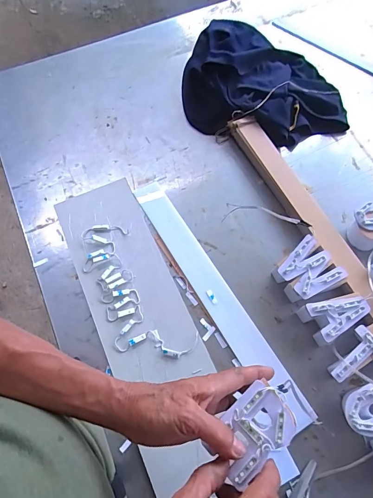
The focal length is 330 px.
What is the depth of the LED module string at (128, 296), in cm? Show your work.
Edge pixels: (88, 228), (177, 359)
Physical size ≈ 25.2 cm
Apparent size = √((177 - 88)² + (359 - 228)²) = 158 px
Depth = focal length × physical size / apparent size = 330 × 25.2 / 158 = 52.6 cm
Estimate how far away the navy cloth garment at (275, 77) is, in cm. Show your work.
Edge pixels: (182, 99), (342, 100)
Physical size ≈ 33.5 cm
Apparent size = √((342 - 182)² + (100 - 99)²) = 160 px
Depth = focal length × physical size / apparent size = 330 × 33.5 / 160 = 69.1 cm
